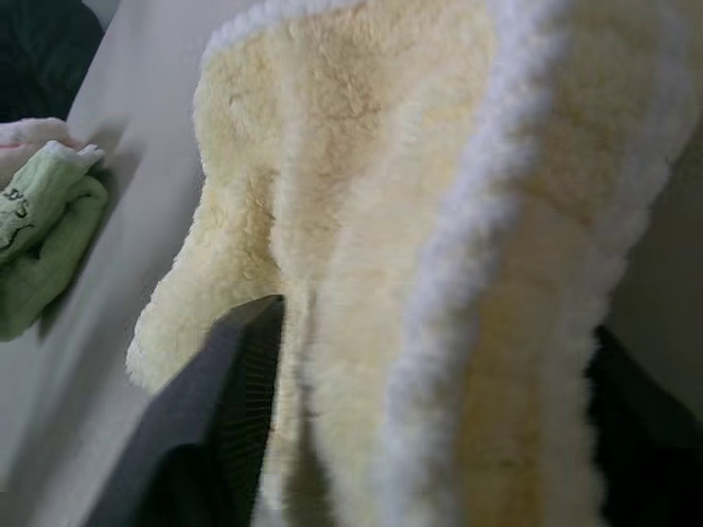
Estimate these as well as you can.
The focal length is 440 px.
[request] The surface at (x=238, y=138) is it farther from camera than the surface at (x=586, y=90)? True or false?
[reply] true
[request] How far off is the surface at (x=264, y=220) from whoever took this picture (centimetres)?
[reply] Somewhere near 11.8 cm.
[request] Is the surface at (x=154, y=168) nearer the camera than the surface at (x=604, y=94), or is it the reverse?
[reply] The surface at (x=604, y=94), by the look of it.
